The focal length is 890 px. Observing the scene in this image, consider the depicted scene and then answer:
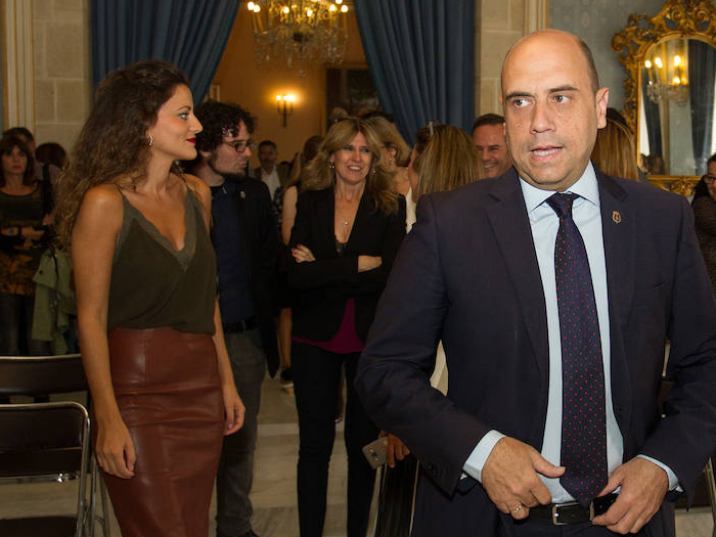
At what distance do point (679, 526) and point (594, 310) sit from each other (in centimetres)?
283

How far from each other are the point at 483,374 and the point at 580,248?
0.26 meters

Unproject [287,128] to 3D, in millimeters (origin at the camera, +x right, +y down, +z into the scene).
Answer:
(-1058, -2114, 13370)

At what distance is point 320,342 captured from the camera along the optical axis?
3.05m

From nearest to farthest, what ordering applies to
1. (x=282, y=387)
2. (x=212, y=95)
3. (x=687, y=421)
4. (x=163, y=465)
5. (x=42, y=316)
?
1. (x=687, y=421)
2. (x=163, y=465)
3. (x=42, y=316)
4. (x=282, y=387)
5. (x=212, y=95)

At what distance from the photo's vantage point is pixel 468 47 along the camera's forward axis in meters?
7.00

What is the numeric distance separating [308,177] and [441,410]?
209cm

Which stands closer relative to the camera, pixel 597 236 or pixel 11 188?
pixel 597 236

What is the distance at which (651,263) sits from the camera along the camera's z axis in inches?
56.6

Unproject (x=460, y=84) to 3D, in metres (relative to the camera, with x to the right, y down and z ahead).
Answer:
(0.80, -1.43, 6.94)

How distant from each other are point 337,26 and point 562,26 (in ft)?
8.50

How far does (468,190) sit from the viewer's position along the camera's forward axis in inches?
59.6

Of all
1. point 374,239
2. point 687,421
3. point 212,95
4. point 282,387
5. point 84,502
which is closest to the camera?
point 687,421

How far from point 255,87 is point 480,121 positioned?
10012mm

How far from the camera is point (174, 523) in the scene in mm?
2158

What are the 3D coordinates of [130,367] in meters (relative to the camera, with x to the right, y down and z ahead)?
(-0.57, 0.25, 2.19)

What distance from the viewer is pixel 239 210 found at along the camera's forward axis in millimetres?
3241

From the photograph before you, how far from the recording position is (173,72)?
7.61ft

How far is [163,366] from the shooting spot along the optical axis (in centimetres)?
221

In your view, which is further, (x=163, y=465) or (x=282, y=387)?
(x=282, y=387)

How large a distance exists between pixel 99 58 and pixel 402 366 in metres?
5.69

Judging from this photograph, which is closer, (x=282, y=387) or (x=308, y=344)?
(x=308, y=344)

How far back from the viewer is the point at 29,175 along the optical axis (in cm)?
541
